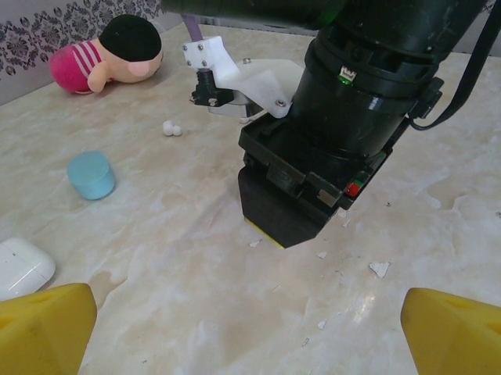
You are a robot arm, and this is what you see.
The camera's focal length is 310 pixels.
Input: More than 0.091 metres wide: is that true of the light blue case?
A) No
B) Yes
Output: A
